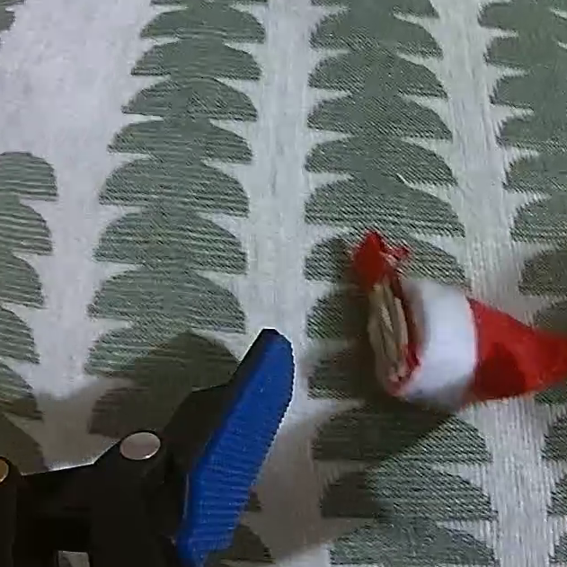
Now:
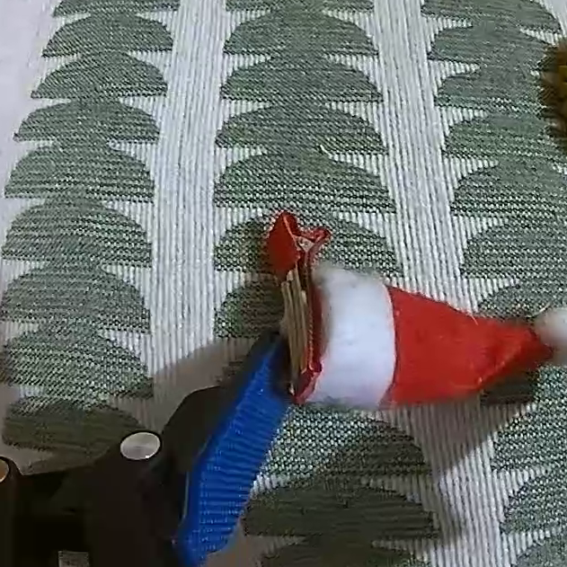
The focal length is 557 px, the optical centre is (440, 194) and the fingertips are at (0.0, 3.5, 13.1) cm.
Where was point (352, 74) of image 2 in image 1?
[425, 112]
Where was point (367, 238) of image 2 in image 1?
[441, 257]
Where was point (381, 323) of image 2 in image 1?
[466, 328]
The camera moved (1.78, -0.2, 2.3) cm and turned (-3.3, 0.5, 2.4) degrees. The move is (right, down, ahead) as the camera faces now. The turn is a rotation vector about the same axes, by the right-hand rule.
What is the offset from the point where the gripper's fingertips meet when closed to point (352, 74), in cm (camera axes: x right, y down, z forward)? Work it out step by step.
Same point in image 1: (425, 112)
Lens distortion: small
Without the rotation = (425, 112) rotated by (3.3, -0.5, -2.4) degrees = (416, 80)
Disparity in x = 416 - 352 = 64 px
Pixels from centre = 416 - 440 = -24 px
Depth = (focal length * move right - pixels from centre * move ahead) / disparity = (557 * 1.78 - (-24) * 2.3) / 64 = (991.46 - (-55.2)) / 64 = 1046.66 / 64 = 16.4 cm
Right of the camera = (x - centre x) * depth / focal length = (352 - 440) * 16.4 / 557 = -2.6 cm
Down from the camera = (y - centre y) * depth / focal length = (74 - 194) * 16.4 / 557 = -3.5 cm
From the fingertips = (right, down, depth) - fingertips = (-2.6, -3.5, 16.4) - (0.0, 3.5, 13.1) = (-2.6, -7.0, 3.3) cm
Between the fingers? no
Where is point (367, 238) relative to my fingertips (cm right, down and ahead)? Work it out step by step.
Same point in image 1: (441, 257)
Lens distortion: small
Without the rotation = (441, 257) rotated by (3.3, -0.5, -2.4) degrees = (438, 225)
Disparity in x = 438 - 367 = 71 px
Pixels from centre = 438 - 440 = -2 px
Depth = (focal length * move right - pixels from centre * move ahead) / disparity = (557 * 1.78 - (-2) * 2.3) / 71 = (991.46 - (-4.6)) / 71 = 996.06 / 71 = 14.0 cm
Right of the camera = (x - centre x) * depth / focal length = (367 - 440) * 14.0 / 557 = -1.8 cm
Down from the camera = (y - centre y) * depth / focal length = (238 - 194) * 14.0 / 557 = 1.1 cm
From the fingertips = (right, down, depth) - fingertips = (-1.8, 1.1, 14.0) - (0.0, 3.5, 13.1) = (-1.8, -2.4, 0.9) cm
Between the fingers? no
